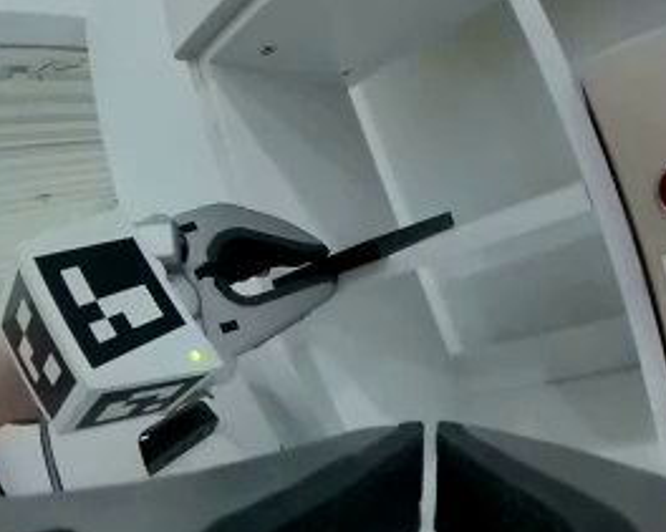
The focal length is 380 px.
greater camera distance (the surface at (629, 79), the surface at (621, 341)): surface at (621, 341)
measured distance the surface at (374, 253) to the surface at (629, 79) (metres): 0.19
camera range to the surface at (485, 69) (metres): 0.44
